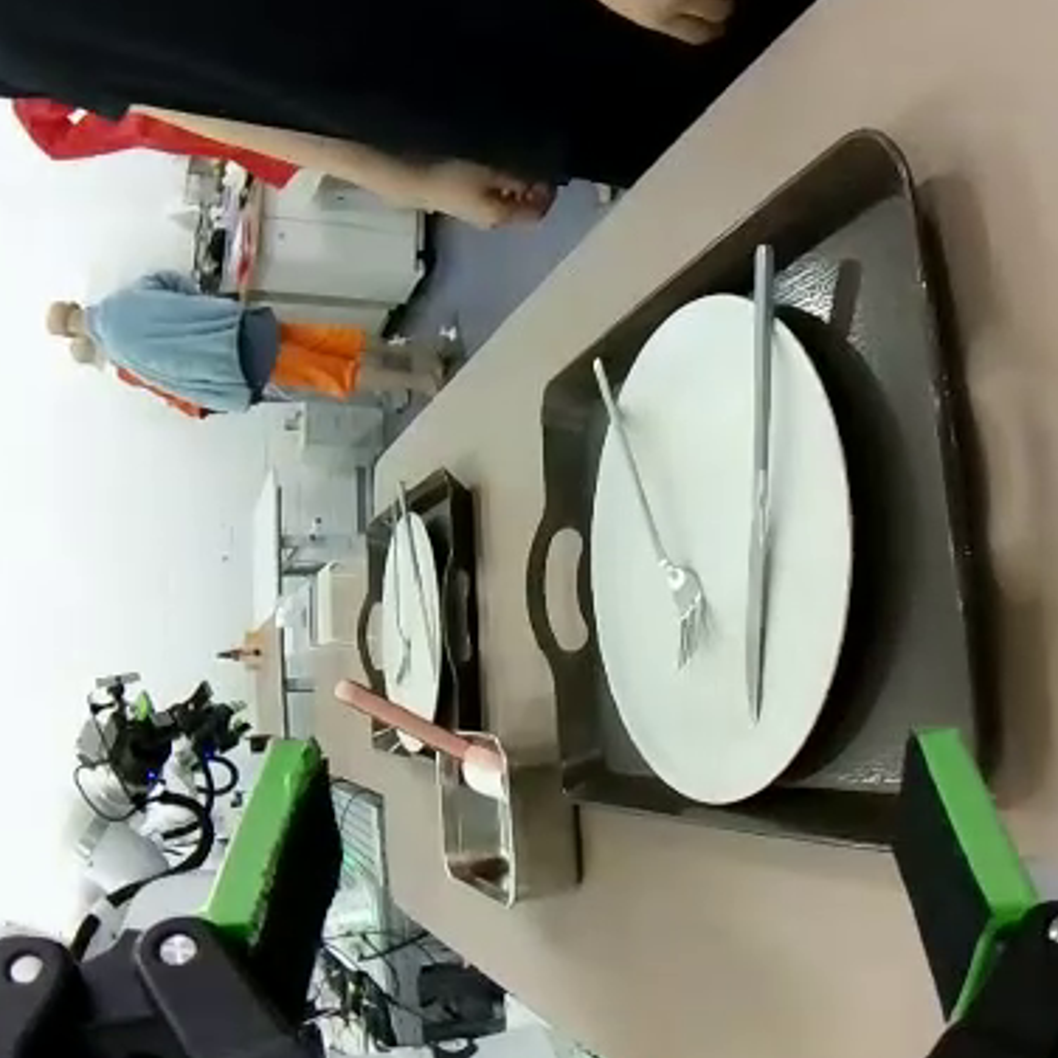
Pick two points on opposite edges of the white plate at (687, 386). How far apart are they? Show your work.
True size: about 25.6 cm
Opposite edges: (721, 296), (721, 803)
Apparent size = 803 - 296 = 507 px
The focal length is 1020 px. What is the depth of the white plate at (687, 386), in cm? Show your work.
Distance from the camera = focal length * true size / apparent size = 1020 * 25.6 / 507 = 51.5 cm
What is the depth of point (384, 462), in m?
1.327
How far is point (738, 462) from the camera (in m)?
0.508
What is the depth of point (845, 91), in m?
0.462
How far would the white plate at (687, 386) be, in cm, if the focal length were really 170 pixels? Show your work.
Distance from the camera = focal length * true size / apparent size = 170 * 25.6 / 507 = 8.6 cm
